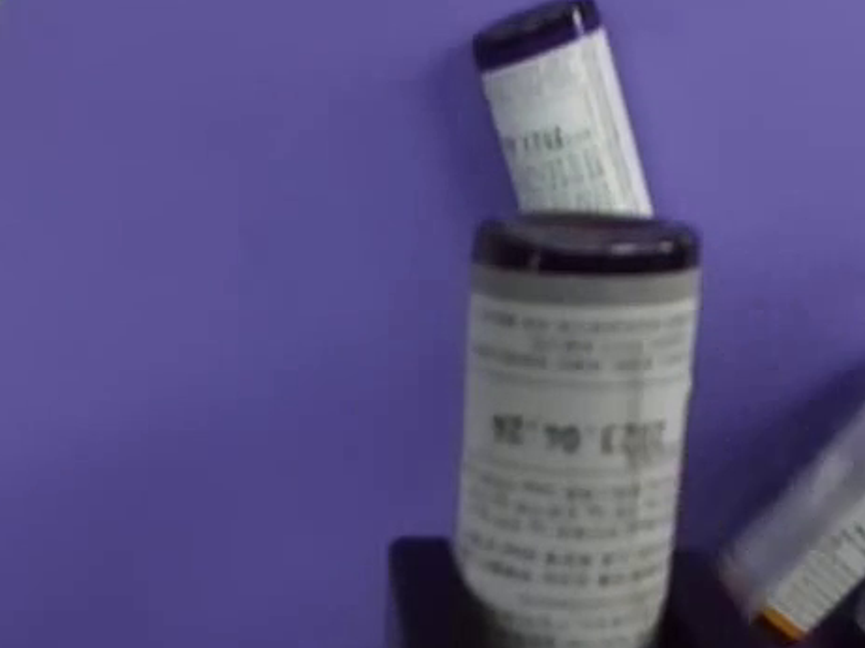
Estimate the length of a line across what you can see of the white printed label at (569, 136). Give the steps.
True span ≈ 2.3 cm
Opposite edges: (505, 154), (628, 121)
Span in the image = √((628 − 505)² + (154 − 121)²) = 127 px
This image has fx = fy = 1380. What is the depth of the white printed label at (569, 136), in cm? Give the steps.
Distance = focal length × true span / span in the image = 1380 × 2.3 / 127 = 25.0 cm
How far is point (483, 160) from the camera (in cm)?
27.9
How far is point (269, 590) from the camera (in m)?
0.312
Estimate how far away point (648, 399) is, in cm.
14.2
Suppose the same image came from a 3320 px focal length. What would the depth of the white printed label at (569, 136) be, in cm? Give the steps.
Distance = focal length × true span / span in the image = 3320 × 2.3 / 127 = 60.1 cm
